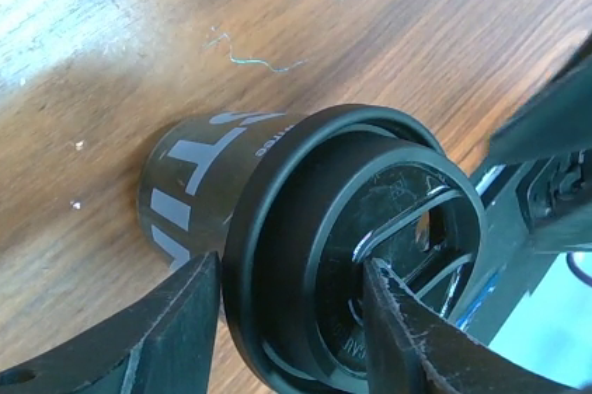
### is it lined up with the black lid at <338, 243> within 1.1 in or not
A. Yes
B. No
A

